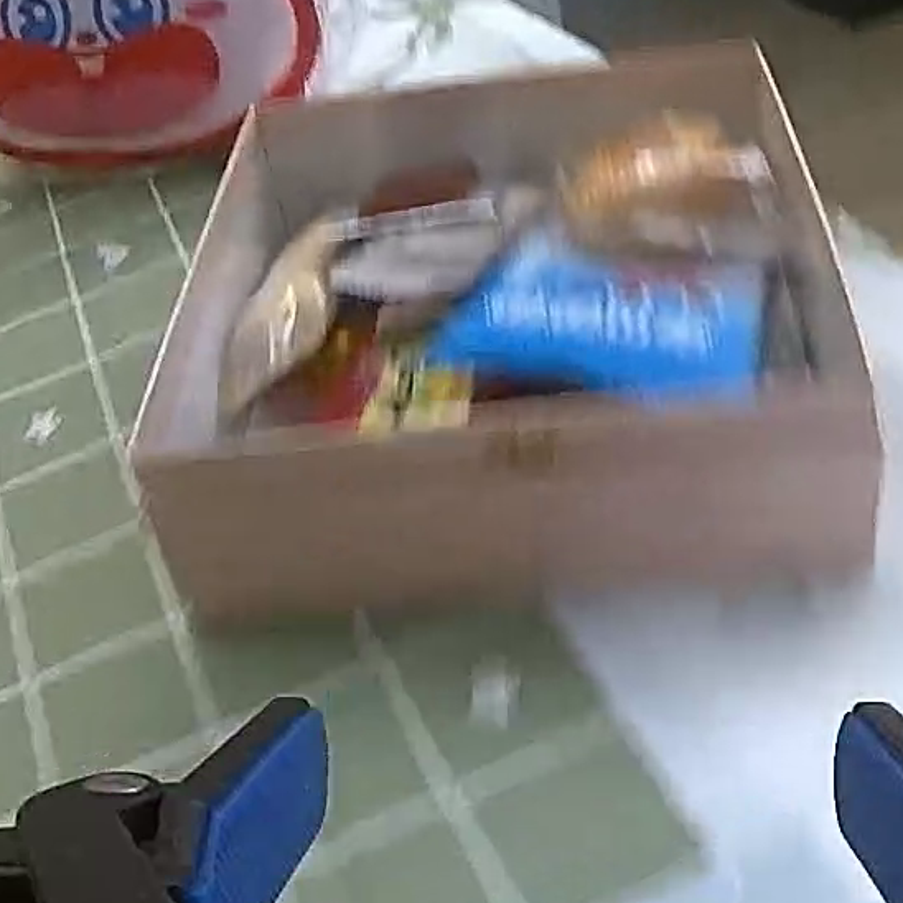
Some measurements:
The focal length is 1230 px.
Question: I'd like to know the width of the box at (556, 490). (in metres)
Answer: 0.203 m

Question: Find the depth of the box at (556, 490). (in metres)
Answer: 0.317 m

